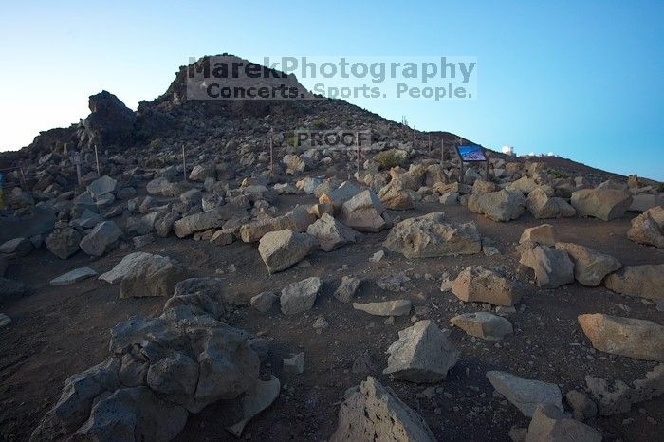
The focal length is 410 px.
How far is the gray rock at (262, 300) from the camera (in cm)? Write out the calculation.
Endpoints: (250, 301), (277, 301)
Physical span ≈ 30.5 cm
Apparent span = 277 - 250 = 27 px
Distance from the camera = focal length * physical span / apparent span = 410 * 30.5 / 27 = 463.1 cm
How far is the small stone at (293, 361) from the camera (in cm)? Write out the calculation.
Endpoints: (283, 362), (304, 362)
Physical span ≈ 17.9 cm
Apparent span = 304 - 283 = 21 px
Distance from the camera = focal length * physical span / apparent span = 410 * 17.9 / 21 = 349.5 cm
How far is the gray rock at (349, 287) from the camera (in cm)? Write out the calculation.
Endpoints: (355, 276), (340, 301)
Physical span ≈ 31.7 cm
Apparent span = sqrt((355 - 340)^2 + (301 - 276)^2) = 29 px
Distance from the camera = focal length * physical span / apparent span = 410 * 31.7 / 29 = 448.2 cm
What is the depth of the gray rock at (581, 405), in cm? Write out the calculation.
Endpoints: (574, 389), (588, 419)
Physical span ≈ 23.2 cm
Apparent span = sqrt((588 - 574)^2 + (419 - 389)^2) = 33 px
Distance from the camera = focal length * physical span / apparent span = 410 * 23.2 / 33 = 288.2 cm
